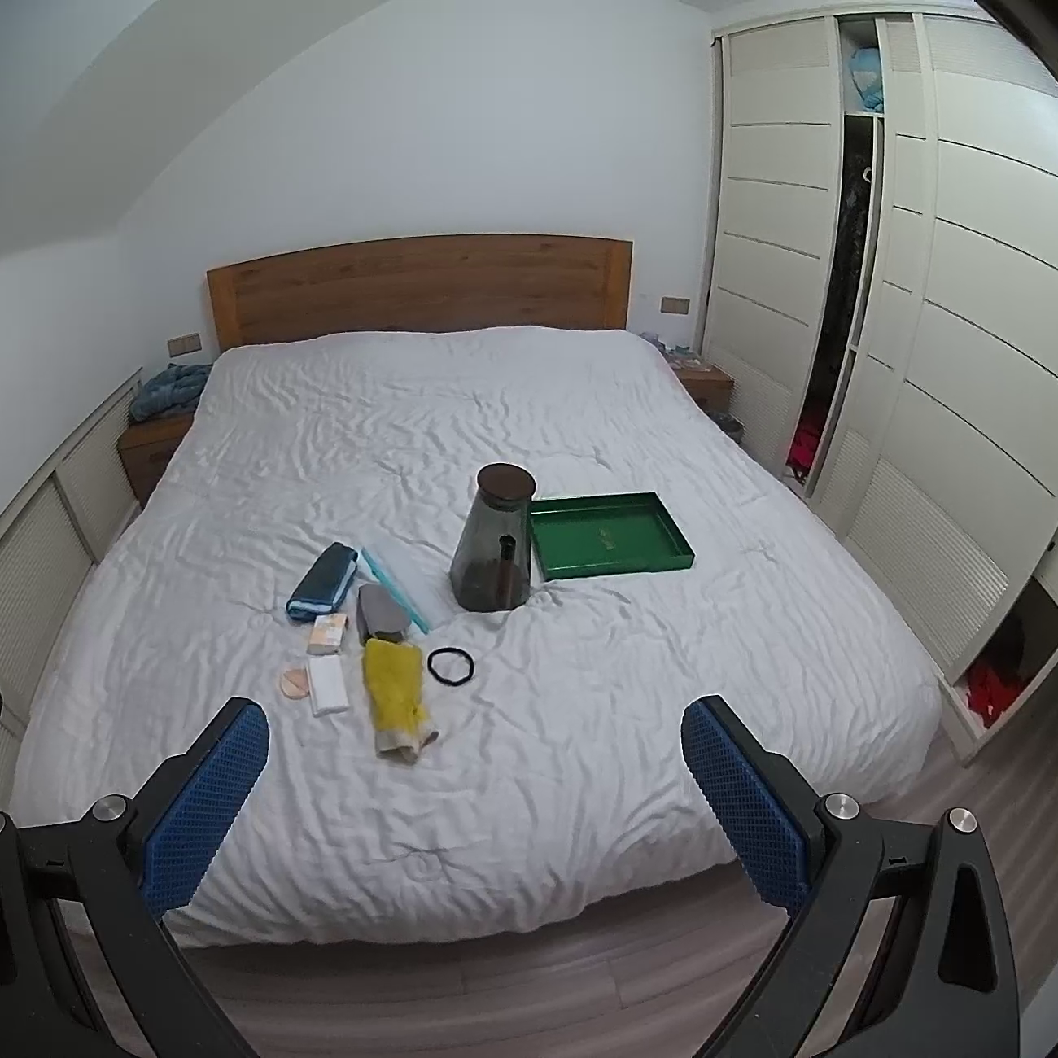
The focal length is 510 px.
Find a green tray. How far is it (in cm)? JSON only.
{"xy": [656, 561], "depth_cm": 90.9}
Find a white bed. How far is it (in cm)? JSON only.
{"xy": [550, 772], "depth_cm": 61.6}
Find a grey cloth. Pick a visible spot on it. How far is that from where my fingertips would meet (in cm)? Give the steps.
Where the fingertips would meet: pixel (478, 695), depth: about 12.9 cm
Grey cloth: pixel (380, 611), depth: about 78.9 cm
Forward = object depth - fingertip depth = 78.9 - 12.9 = 66.0 cm
Right of the fingertips: about -14.9 cm
Down from the fingertips: about 5.1 cm
Total distance = sqrt(forward^2 + right^2 + down^2) = sqrt(66.0^2 + (-14.9)^2 + 5.1^2) = 67.9 cm
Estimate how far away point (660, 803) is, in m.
0.588
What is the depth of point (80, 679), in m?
0.656
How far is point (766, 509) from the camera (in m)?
1.064
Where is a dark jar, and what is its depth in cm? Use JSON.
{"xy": [492, 540], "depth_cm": 77.8}
